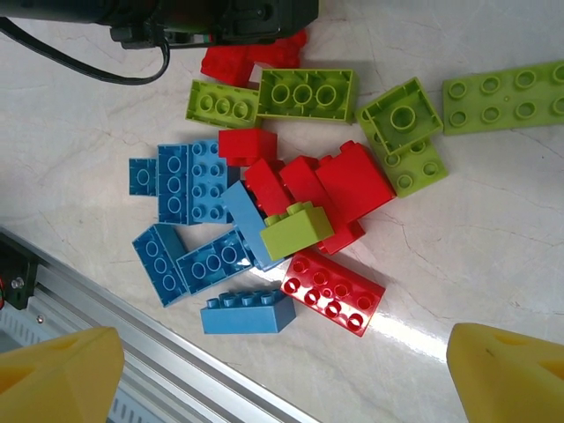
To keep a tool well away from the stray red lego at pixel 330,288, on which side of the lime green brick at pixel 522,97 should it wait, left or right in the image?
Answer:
Right.
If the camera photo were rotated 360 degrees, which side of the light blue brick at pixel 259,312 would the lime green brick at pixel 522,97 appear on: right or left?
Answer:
Right.
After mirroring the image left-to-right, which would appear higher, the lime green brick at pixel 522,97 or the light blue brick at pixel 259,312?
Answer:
The lime green brick.
